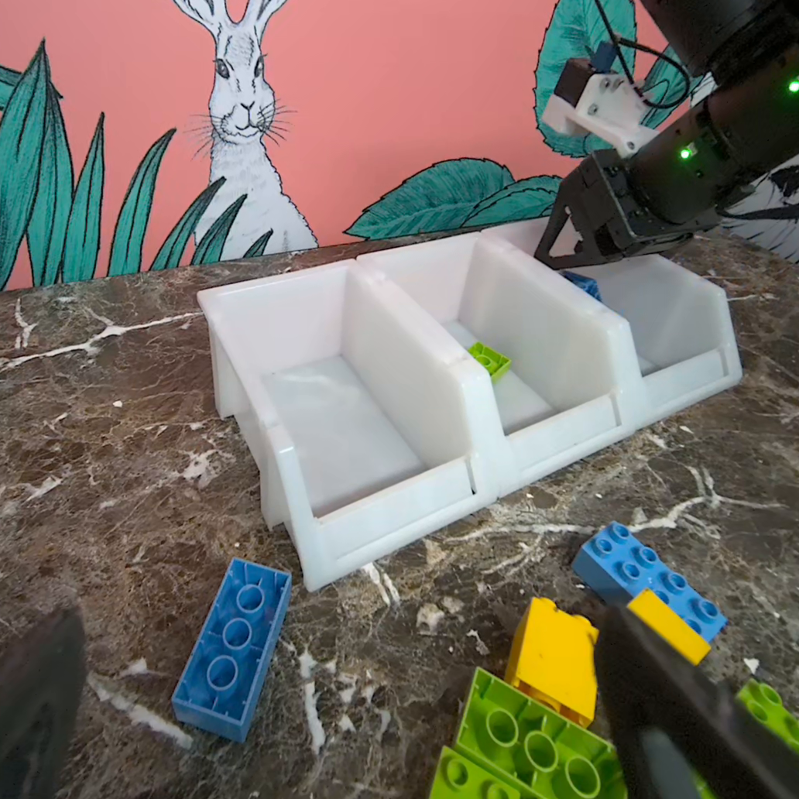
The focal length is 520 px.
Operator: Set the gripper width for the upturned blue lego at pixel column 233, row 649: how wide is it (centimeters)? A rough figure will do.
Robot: 4
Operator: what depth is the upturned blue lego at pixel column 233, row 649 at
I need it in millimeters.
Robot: 231
